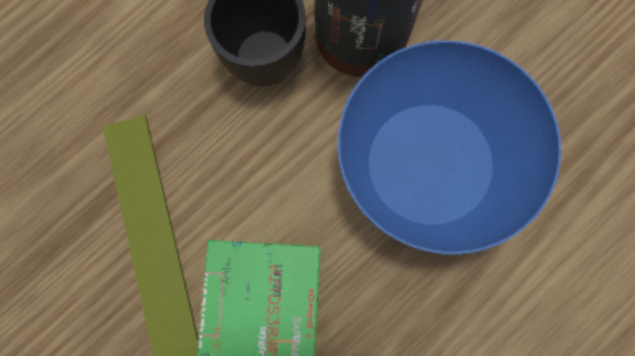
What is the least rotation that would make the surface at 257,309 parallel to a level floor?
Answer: 0 degrees
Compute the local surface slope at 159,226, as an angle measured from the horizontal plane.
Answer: 0 degrees
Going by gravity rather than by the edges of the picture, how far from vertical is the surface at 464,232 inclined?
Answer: 29 degrees
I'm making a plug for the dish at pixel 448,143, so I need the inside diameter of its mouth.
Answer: 105 mm
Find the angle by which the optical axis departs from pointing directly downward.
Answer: 13 degrees
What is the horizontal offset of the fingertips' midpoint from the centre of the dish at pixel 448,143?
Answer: 144 mm
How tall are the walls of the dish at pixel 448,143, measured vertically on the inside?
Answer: 40 mm
